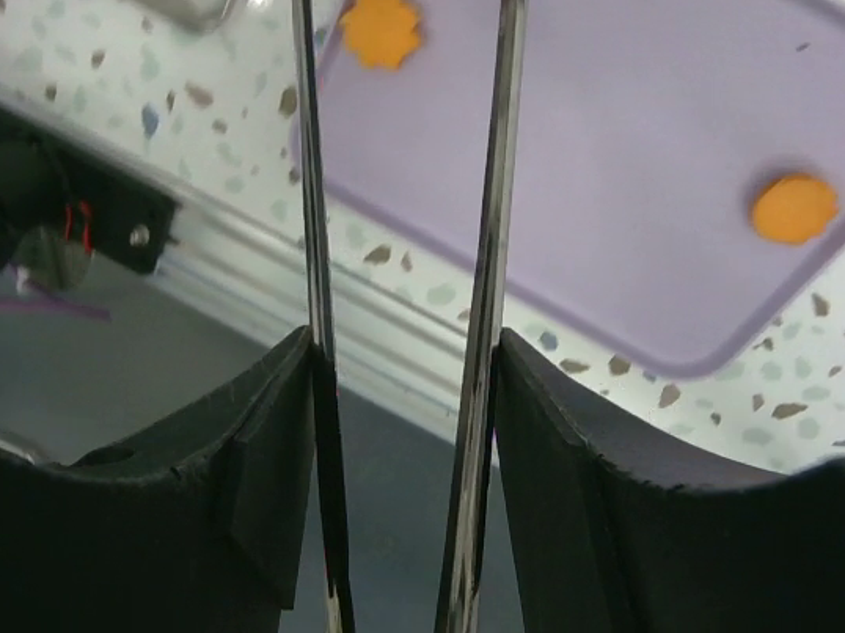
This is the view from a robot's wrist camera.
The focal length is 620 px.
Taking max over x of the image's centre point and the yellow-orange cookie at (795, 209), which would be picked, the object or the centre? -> the object
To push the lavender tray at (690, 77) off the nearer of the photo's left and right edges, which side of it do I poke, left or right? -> left
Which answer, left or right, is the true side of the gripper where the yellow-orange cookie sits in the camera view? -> right
